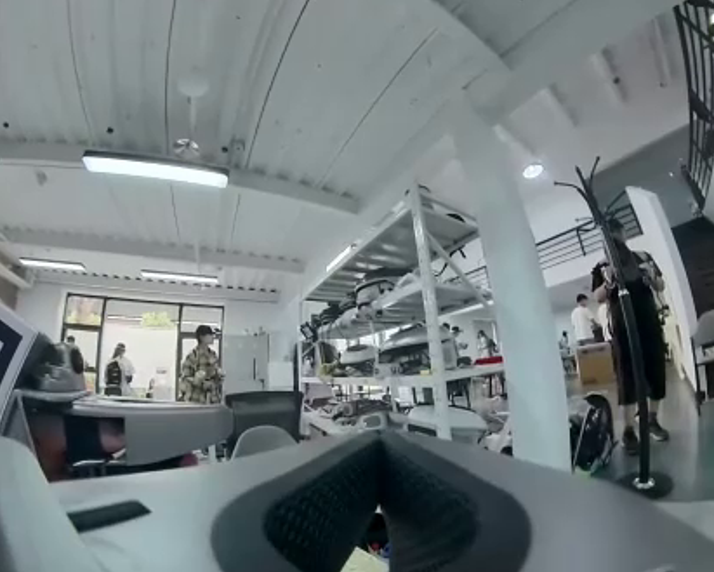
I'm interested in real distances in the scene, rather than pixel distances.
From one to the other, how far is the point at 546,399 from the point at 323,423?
1.580 meters

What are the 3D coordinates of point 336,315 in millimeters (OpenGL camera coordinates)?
(-147, -206, -1825)

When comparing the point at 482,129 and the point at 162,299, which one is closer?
the point at 482,129

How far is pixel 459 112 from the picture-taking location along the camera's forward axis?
145.2 centimetres

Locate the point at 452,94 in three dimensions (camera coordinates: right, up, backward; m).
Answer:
(0.609, 1.292, -1.469)

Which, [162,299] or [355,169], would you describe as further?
[162,299]

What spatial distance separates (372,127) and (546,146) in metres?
4.958

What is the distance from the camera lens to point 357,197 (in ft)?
8.399

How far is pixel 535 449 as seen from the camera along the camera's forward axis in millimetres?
878

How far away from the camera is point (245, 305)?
4980mm

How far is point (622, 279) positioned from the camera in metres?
0.848

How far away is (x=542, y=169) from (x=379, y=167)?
5190 mm

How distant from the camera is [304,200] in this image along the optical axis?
229.6 cm

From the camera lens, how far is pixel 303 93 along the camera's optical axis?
1473mm

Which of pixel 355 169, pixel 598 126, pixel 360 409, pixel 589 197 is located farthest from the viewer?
pixel 598 126

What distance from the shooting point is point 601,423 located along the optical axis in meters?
0.875

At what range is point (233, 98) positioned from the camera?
1.450 metres

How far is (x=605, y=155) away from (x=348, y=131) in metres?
6.327

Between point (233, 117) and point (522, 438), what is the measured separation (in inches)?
100.61

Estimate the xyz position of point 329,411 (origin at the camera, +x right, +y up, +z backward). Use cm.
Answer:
(-23.8, -100.9, -199.8)

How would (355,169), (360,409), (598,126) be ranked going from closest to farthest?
(360,409)
(355,169)
(598,126)

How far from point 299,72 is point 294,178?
3.285 feet

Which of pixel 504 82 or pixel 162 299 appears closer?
pixel 504 82
